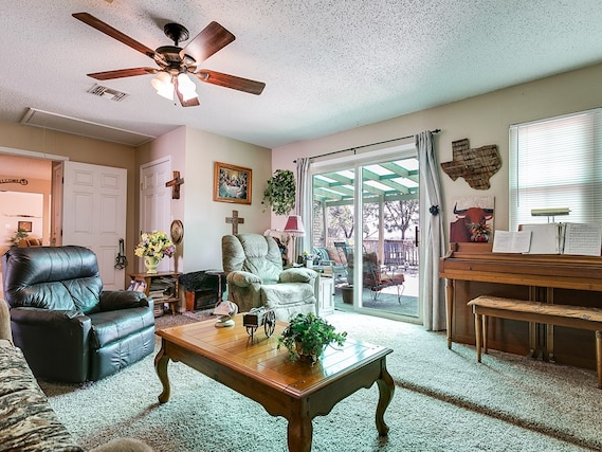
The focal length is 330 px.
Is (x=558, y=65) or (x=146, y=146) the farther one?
(x=146, y=146)

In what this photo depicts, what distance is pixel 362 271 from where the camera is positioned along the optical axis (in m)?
4.69

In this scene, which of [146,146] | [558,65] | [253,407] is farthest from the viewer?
[146,146]

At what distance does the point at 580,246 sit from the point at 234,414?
296 cm

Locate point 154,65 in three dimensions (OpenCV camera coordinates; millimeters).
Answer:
(-1334, -1470, 3004)

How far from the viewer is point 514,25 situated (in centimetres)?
236

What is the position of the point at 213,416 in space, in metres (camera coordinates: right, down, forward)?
(-0.52, 1.13, 1.95)

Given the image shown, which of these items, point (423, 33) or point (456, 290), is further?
point (456, 290)

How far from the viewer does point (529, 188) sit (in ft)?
10.6

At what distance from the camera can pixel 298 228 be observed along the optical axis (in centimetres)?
464

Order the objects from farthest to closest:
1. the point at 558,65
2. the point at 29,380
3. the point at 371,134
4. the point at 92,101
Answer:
1. the point at 371,134
2. the point at 92,101
3. the point at 558,65
4. the point at 29,380

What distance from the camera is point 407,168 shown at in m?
4.27

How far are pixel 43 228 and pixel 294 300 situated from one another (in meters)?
8.54

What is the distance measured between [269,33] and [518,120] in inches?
101

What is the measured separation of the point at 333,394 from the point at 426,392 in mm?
1133

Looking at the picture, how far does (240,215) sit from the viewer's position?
530 cm

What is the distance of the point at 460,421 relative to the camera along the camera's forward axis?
1927 millimetres

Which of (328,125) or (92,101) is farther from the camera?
(328,125)

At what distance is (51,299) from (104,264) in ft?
9.08

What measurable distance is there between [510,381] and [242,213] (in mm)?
4067

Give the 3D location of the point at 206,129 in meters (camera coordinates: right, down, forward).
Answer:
(-1.37, -1.40, 4.78)

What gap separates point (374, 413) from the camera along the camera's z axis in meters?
2.00

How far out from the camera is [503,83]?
324 centimetres
